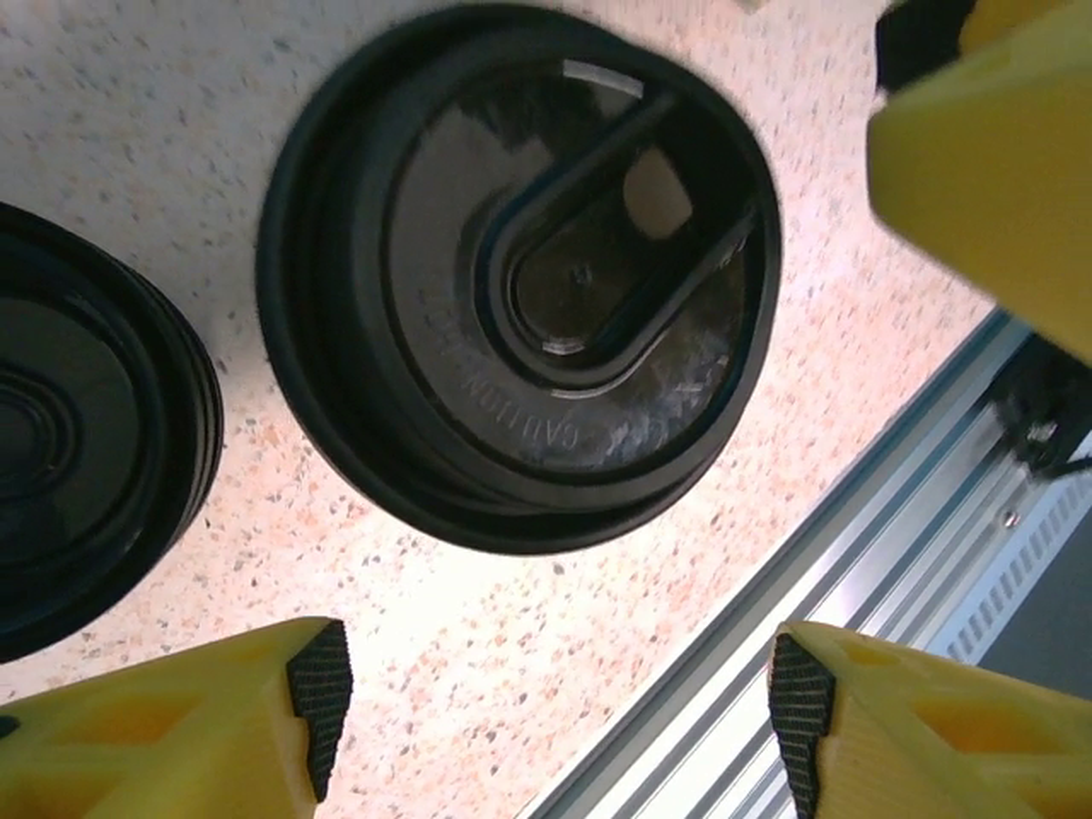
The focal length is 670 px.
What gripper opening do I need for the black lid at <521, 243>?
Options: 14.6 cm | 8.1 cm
8.1 cm

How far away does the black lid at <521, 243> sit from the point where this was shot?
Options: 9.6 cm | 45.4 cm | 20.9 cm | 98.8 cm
9.6 cm

